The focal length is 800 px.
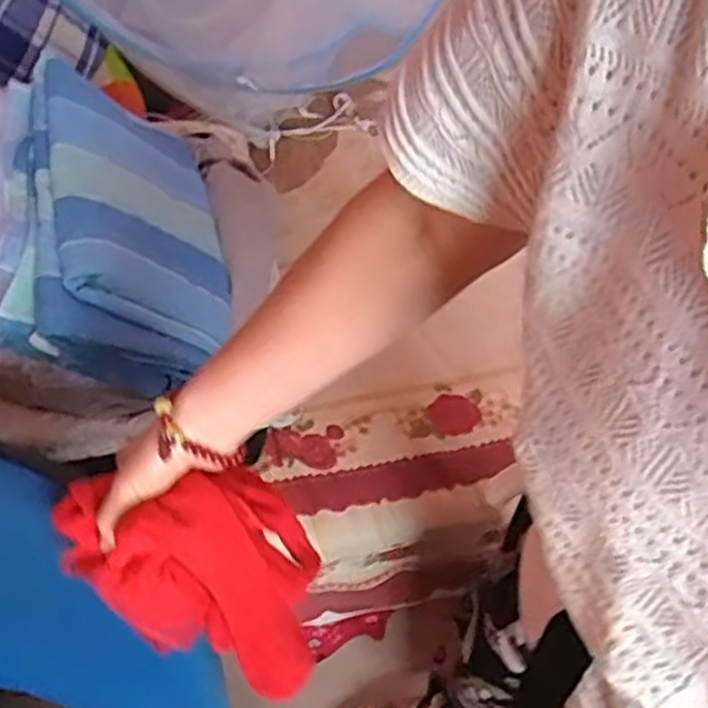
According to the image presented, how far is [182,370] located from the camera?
0.884m

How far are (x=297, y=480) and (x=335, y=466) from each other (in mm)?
51

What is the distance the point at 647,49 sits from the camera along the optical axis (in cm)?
23.5

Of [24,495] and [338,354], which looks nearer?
[338,354]

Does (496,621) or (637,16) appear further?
(496,621)

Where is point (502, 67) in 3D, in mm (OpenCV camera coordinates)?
(54, -105, 293)

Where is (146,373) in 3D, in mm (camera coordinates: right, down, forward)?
(-221, 20, 849)

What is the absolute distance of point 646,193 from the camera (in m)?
0.254

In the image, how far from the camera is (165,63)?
4.088 feet

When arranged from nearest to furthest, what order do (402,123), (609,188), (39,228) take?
1. (609,188)
2. (402,123)
3. (39,228)

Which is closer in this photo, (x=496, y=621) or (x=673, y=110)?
(x=673, y=110)

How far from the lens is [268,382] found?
20.03 inches

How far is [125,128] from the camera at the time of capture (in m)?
1.002

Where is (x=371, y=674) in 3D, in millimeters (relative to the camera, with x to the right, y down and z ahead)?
(26, 497, 1243)

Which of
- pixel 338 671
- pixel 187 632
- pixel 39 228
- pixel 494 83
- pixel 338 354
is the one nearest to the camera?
pixel 494 83

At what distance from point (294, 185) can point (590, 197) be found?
104.1 cm

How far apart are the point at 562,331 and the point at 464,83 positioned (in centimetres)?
10.4

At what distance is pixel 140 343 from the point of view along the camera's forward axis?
83.5 cm

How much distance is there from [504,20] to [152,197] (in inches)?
29.22

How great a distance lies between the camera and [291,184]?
1.280 metres

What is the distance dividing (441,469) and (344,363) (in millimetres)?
512

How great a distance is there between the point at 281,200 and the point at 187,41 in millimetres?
311

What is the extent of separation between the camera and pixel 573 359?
0.308 metres
